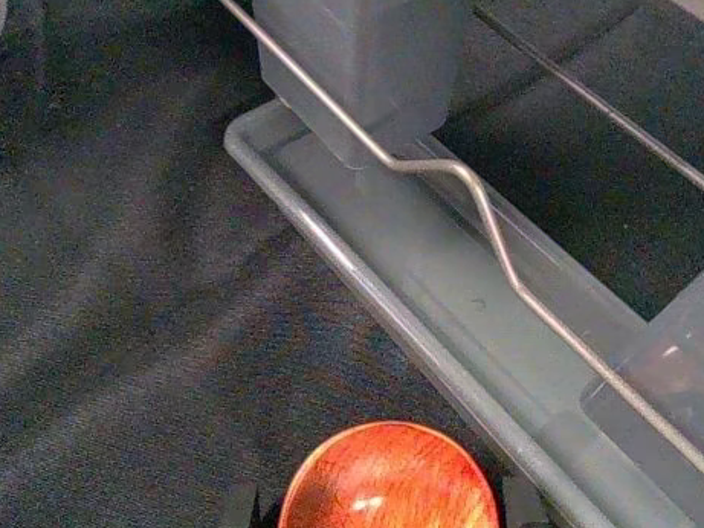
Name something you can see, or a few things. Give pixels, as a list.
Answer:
- wire rail (516, 284)

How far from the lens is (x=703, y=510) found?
142 mm

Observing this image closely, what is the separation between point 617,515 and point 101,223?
204 millimetres

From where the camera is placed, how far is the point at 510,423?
0.595 feet

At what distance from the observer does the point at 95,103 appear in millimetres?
263

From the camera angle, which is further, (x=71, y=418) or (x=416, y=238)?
(x=416, y=238)

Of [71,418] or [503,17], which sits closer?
[71,418]

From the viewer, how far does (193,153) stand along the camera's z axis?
0.251 metres

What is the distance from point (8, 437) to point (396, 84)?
164 mm

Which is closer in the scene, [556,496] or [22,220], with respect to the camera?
[556,496]

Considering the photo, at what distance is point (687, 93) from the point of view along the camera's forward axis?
29.8 centimetres

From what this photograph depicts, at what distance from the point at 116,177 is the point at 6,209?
43 millimetres

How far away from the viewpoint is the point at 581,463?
18.5cm

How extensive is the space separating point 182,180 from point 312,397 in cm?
10.5

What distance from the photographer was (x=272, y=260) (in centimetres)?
22.6

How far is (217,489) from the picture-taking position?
18.2cm

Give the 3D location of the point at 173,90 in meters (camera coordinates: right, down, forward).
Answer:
(-0.080, -0.078, 0.269)

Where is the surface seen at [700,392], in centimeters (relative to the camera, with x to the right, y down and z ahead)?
(7.2, 2.7, 12.5)
